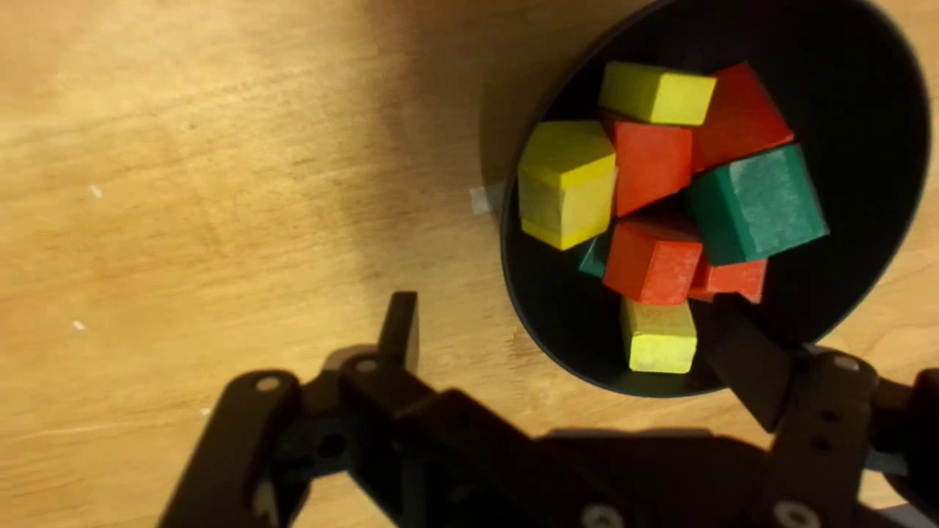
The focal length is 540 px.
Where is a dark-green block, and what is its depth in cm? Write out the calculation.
Pixel: (777, 199)
Edge pixels: (738, 160), (770, 256)
Apparent span = sqrt((770 - 738)^2 + (256 - 160)^2) = 101 px
True span: about 4.1 cm
Distance = focal length * true span / apparent span = 540 * 4.1 / 101 = 21.9 cm
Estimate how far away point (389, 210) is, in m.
0.26
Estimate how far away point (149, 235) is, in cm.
25.4
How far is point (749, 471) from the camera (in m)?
0.09
